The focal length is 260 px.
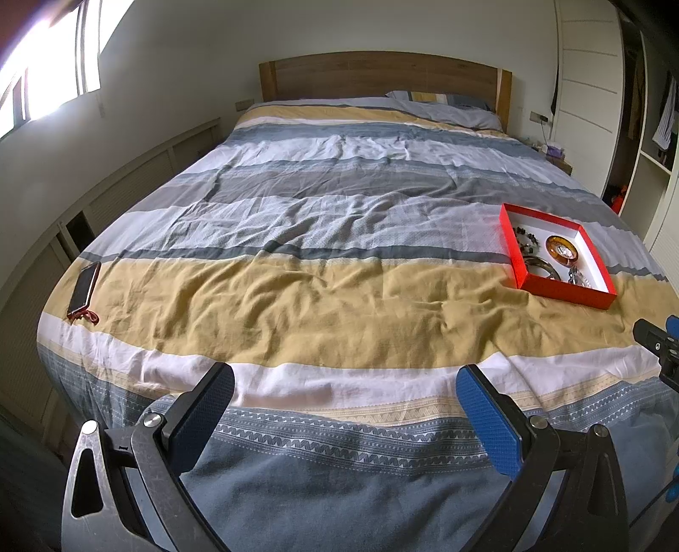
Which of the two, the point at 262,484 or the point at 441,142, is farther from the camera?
the point at 441,142

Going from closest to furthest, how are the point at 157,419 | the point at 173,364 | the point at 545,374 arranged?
the point at 157,419, the point at 545,374, the point at 173,364

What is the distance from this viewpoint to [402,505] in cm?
13.9

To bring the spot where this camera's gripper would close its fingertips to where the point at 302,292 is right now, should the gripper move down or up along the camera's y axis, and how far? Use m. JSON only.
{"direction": "up", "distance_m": 0.031}

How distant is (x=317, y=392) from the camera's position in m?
0.226

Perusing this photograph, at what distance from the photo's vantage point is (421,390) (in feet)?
0.678

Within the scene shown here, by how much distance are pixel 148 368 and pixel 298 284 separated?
0.754 ft

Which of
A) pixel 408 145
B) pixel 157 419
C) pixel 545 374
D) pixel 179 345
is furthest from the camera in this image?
pixel 408 145

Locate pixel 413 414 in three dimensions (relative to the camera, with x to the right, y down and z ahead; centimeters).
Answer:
(5.7, 10.4, 19.5)

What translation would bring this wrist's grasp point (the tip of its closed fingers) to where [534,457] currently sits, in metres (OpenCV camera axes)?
(0.052, 0.012, -0.084)

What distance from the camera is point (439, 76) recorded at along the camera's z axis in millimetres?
1287

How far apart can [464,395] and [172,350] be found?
320 mm

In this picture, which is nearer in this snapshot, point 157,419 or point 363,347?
point 157,419

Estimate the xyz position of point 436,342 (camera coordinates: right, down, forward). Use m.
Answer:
(0.095, 0.055, 0.256)

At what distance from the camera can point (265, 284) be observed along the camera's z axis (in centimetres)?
33.2

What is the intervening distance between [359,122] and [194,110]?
4.224 ft

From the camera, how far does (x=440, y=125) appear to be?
3.875 feet

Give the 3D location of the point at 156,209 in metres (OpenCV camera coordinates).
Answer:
(-0.513, -0.217, 0.551)

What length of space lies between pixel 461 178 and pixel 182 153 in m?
1.768

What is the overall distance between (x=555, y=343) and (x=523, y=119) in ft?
7.107

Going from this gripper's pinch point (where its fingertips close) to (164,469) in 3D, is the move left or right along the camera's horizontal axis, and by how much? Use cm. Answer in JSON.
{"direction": "left", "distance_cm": 4.6}

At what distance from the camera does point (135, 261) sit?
1.290 feet

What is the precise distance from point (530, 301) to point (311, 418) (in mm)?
315

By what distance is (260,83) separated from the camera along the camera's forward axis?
1467mm

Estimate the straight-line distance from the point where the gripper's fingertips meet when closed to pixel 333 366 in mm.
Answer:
123

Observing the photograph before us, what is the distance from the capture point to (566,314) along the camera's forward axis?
10.90 inches

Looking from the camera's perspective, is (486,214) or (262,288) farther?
(486,214)
